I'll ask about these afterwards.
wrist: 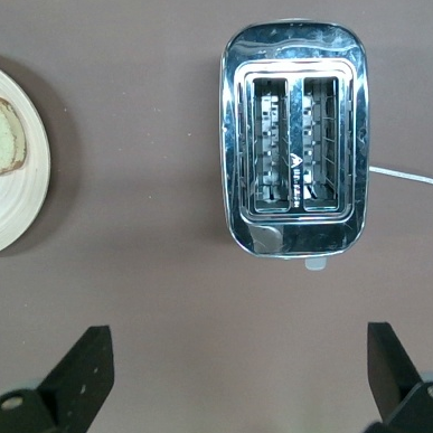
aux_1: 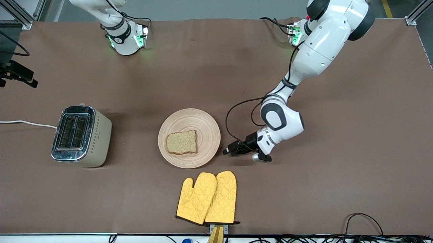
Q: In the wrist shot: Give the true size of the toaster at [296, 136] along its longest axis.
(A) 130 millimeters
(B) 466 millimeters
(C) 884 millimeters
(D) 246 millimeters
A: D
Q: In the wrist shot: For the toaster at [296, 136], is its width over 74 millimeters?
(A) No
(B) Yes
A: B
